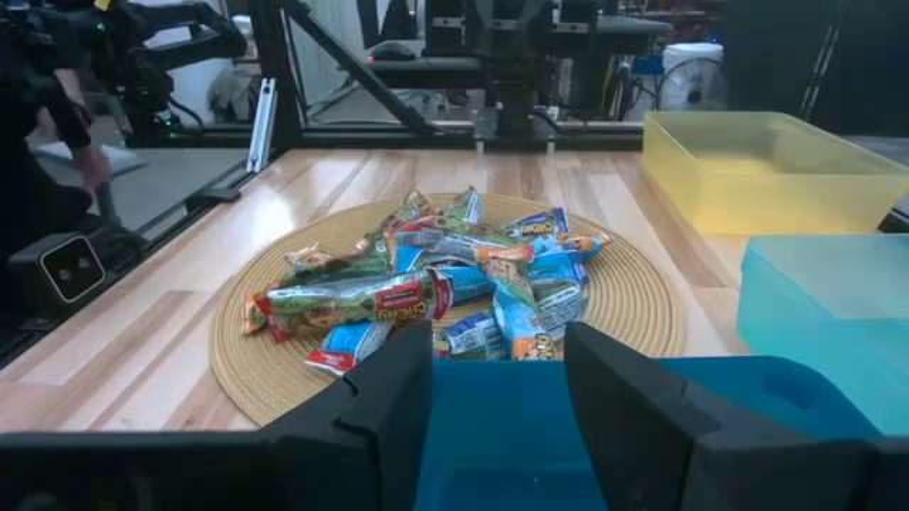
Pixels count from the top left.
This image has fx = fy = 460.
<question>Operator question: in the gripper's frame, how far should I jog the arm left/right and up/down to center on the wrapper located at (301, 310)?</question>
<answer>Shift 115 mm to the left and 87 mm down.</answer>
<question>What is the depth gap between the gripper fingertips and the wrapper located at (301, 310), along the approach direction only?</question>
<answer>Roughly 183 mm.</answer>
